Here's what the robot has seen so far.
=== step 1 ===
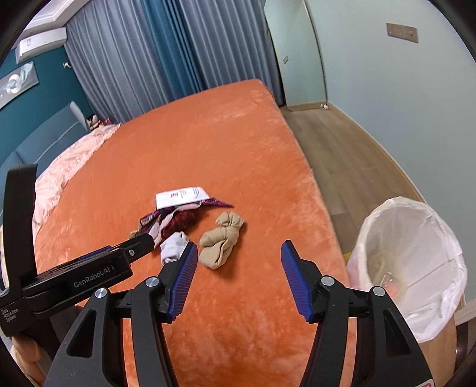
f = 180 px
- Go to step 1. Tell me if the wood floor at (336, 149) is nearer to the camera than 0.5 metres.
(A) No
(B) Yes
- A
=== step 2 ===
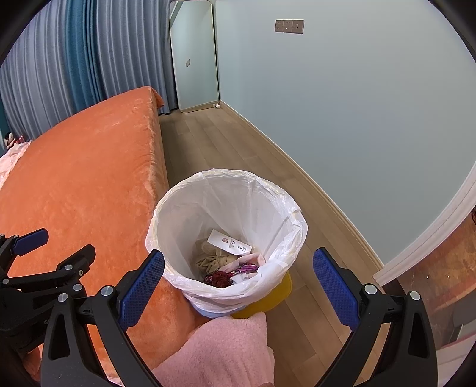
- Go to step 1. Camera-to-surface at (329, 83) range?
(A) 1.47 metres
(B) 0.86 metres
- A
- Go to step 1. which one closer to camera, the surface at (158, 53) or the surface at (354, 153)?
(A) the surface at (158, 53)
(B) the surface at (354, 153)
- B
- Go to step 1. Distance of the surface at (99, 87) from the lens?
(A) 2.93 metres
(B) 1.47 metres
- B
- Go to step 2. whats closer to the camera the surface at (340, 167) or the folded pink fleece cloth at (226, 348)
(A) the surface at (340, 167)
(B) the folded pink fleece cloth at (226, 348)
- B
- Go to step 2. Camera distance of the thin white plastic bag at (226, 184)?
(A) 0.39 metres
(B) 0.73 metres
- A
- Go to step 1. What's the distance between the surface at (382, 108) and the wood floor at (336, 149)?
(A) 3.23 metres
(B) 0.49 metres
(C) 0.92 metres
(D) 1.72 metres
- B
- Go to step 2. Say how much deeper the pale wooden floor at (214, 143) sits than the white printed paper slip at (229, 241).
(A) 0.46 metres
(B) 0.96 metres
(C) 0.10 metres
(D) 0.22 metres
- B
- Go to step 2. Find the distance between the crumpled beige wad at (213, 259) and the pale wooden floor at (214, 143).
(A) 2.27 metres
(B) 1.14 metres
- B
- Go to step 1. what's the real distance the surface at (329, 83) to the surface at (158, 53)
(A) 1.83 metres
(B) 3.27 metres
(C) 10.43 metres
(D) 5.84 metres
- A
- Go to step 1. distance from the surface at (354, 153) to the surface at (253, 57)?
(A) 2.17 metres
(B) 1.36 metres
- B
